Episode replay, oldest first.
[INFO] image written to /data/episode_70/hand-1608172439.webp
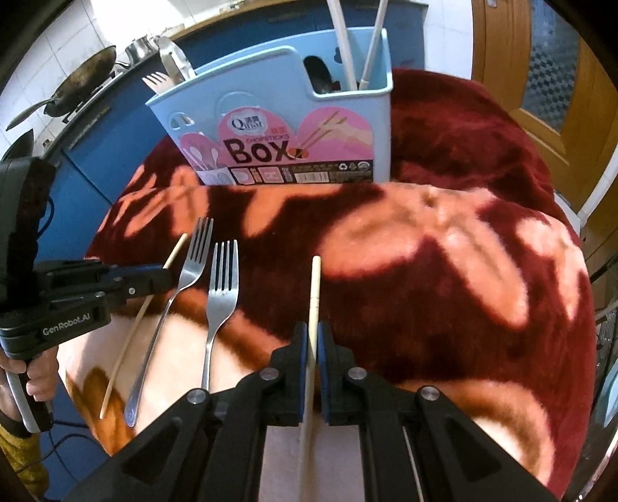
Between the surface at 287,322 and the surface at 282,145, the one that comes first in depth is the surface at 287,322.
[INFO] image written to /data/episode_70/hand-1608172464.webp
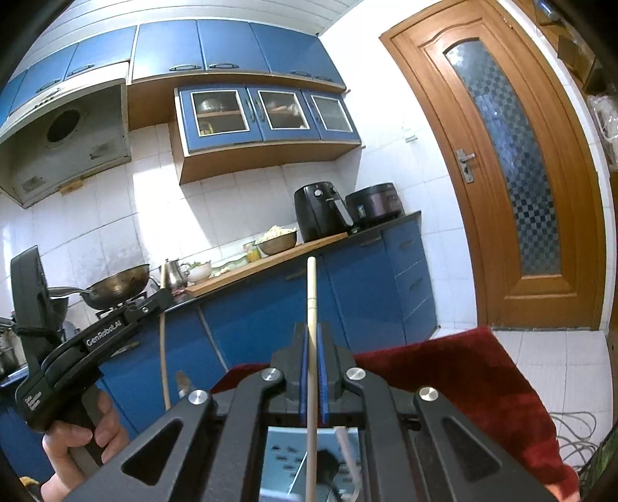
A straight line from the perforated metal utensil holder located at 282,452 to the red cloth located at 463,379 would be 9.8 inches long.
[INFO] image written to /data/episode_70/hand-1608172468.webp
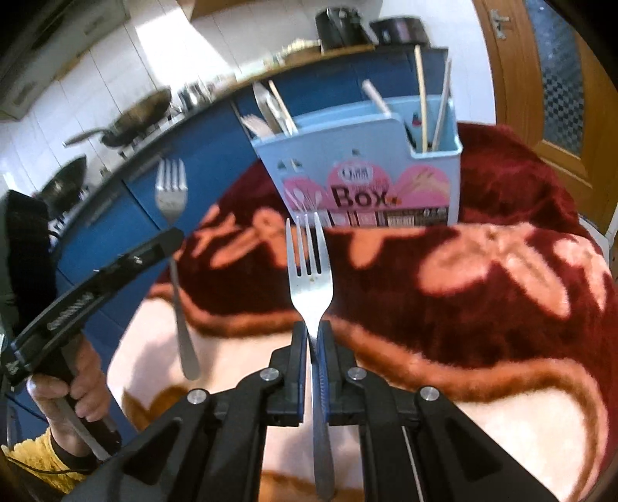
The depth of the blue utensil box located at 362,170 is 7.2 inches.
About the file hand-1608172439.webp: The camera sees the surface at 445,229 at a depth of 5.1 inches.
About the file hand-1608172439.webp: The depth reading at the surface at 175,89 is 4.4 inches.
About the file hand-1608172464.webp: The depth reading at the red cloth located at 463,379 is 9.8 inches.
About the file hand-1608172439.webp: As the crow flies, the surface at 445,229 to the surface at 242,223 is 5.6 inches.
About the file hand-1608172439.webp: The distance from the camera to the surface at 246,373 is 4.7 inches.
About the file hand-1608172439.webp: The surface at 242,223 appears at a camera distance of 6.7 inches.
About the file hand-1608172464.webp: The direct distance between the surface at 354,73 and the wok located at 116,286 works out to 68.6 inches.
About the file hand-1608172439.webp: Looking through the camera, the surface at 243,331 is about 5.2 inches away.
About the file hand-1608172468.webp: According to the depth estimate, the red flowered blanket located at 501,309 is 4.9 inches from the camera.
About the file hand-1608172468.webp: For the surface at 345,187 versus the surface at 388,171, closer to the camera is the surface at 388,171.
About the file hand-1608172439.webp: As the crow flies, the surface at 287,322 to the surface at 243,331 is 1.1 inches.
